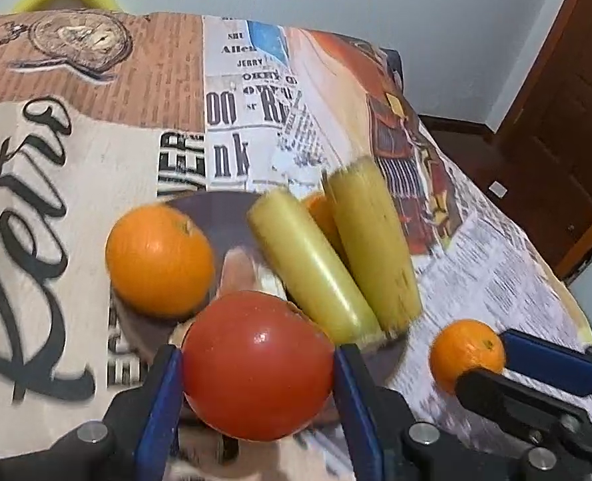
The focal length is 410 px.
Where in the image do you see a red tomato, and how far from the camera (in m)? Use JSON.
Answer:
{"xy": [258, 364], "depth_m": 0.106}

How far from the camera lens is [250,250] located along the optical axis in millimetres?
282

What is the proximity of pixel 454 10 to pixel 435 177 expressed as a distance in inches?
57.98

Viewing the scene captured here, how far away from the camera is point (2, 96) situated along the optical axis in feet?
0.967

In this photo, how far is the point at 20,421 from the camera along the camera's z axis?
15.8 centimetres

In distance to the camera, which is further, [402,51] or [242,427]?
[402,51]

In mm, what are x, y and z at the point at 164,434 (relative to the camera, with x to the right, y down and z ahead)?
(-30, 45, 84)

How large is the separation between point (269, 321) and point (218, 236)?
0.596 feet

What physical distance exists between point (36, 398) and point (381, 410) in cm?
17.9

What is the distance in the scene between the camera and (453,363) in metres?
0.146

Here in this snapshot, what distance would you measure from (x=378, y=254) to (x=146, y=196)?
0.607 feet

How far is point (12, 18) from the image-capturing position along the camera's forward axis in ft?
1.172

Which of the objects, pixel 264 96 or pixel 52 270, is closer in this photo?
pixel 52 270

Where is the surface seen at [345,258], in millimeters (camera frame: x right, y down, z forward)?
(30, 11, 250)

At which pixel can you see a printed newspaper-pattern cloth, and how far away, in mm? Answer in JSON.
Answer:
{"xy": [6, 193], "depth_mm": 230}

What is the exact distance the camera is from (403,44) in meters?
1.519

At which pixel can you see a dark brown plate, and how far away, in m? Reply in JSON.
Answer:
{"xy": [216, 220], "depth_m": 0.295}

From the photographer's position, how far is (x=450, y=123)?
200.8cm

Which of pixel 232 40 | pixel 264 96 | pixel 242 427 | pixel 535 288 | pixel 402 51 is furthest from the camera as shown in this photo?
pixel 402 51

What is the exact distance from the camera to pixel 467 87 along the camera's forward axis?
73.09 inches
